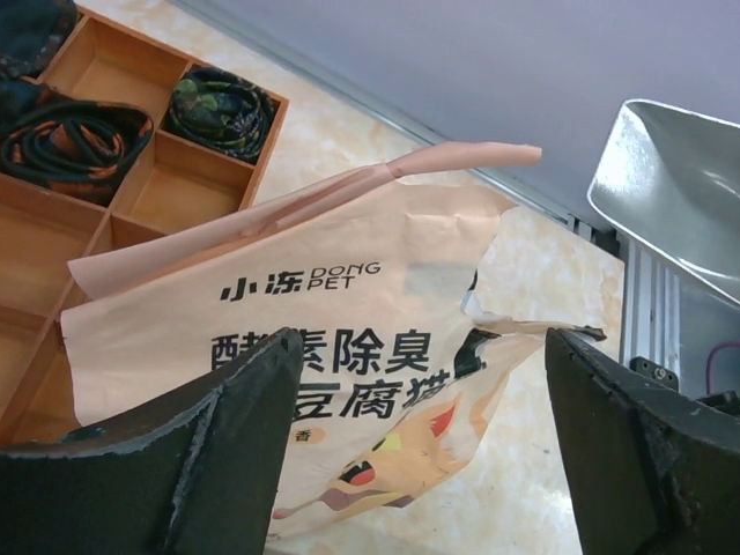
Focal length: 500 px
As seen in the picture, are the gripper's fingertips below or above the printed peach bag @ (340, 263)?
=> Below
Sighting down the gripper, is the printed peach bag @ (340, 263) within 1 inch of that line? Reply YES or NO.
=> NO
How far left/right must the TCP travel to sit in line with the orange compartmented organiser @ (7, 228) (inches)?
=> Left 12 inches
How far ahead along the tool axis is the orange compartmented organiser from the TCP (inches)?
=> 7 inches
